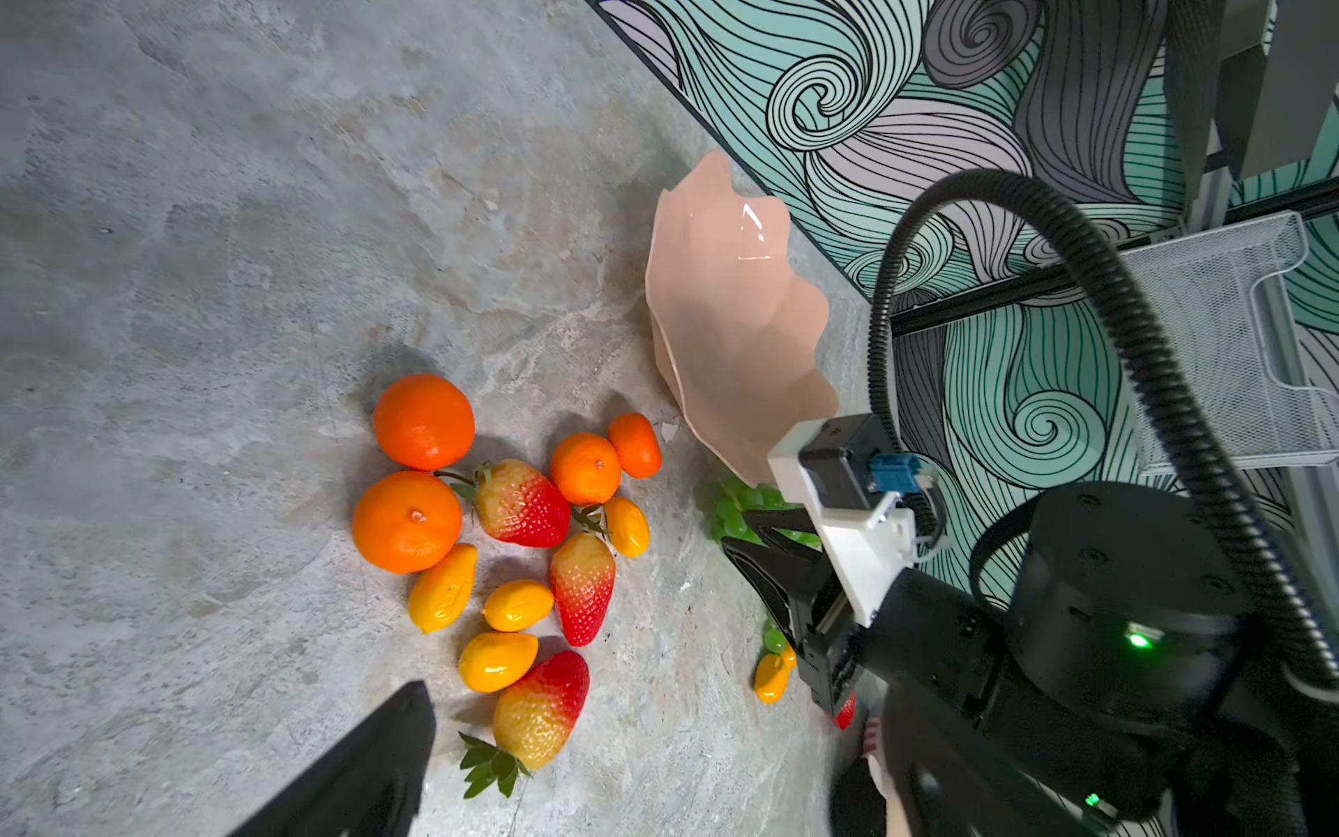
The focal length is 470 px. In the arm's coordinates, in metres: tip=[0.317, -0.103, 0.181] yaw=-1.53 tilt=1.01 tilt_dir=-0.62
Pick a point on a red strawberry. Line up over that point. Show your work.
Red strawberry: at (583, 562)
Spot straight below the gripper: (384, 627)
Offset right in the image ≈ 0.090 m
Offset up in the image ≈ 0.027 m
Image right, in the arm's axes = (cos(yaw), sin(yaw)) = (cos(-1.53), sin(-1.53)) = (0.041, -0.999)
Image up, in the arm's axes = (-sin(yaw), cos(yaw)) = (0.999, 0.041)
Move = offset right * image right + offset up * image up = 0.090 * (0.041, -0.999) + 0.027 * (0.999, 0.041) = (0.031, -0.089) m
Target = tip + move = (0.317, -0.103) + (0.031, -0.089) = (0.348, -0.192) m
Distance to move = sqrt(0.031^2 + (-0.089)^2) = 0.094 m
Lined up to begin with (within 0.02 m)? 0.094 >= 0.02, so no
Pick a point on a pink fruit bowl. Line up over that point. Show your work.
Pink fruit bowl: at (736, 315)
Spot straight below the gripper: (384, 627)
Offset right in the image ≈ 0.265 m
Offset up in the image ≈ 0.237 m
Image right, in the arm's axes = (cos(yaw), sin(yaw)) = (cos(-1.53), sin(-1.53)) = (0.041, -0.999)
Image up, in the arm's axes = (-sin(yaw), cos(yaw)) = (0.999, 0.041)
Move = offset right * image right + offset up * image up = 0.265 * (0.041, -0.999) + 0.237 * (0.999, 0.041) = (0.248, -0.255) m
Target = tip + move = (0.317, -0.103) + (0.248, -0.255) = (0.565, -0.358) m
Distance to move = sqrt(0.248^2 + (-0.255)^2) = 0.356 m
Lined up to begin with (within 0.02 m)? 0.356 >= 0.02, so no
